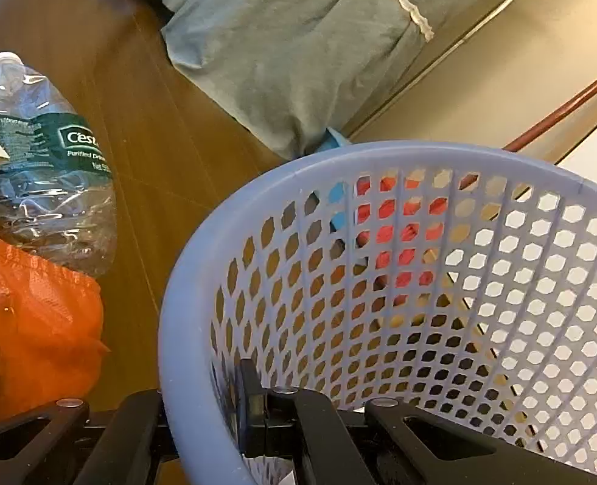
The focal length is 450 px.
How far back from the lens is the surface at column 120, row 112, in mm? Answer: Approx. 456 millimetres.
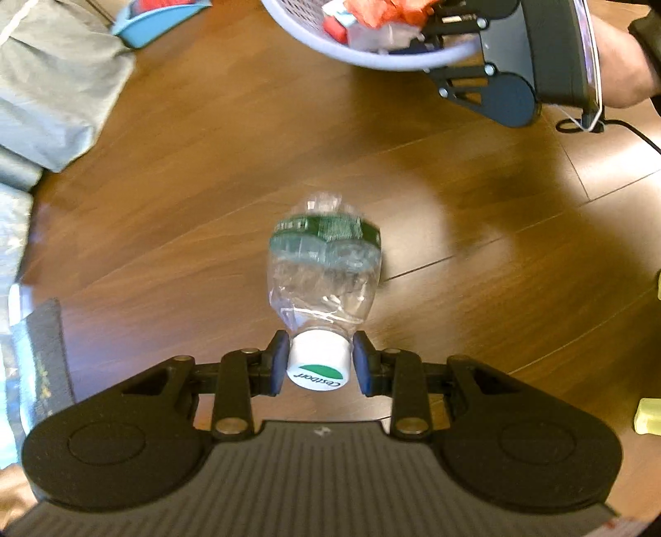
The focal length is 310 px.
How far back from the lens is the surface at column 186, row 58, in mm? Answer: Approx. 471 millimetres.
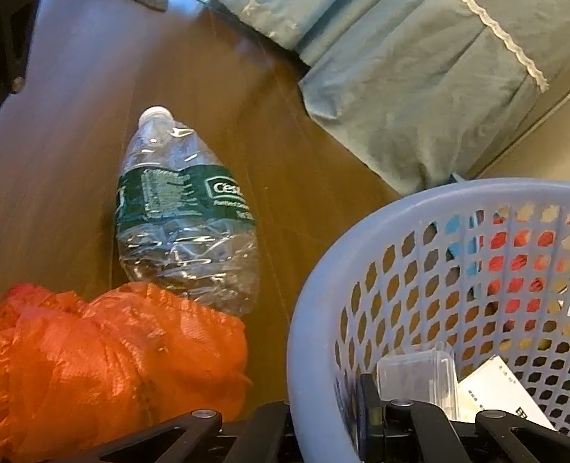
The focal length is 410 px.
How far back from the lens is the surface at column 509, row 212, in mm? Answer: Approx. 177 millimetres.
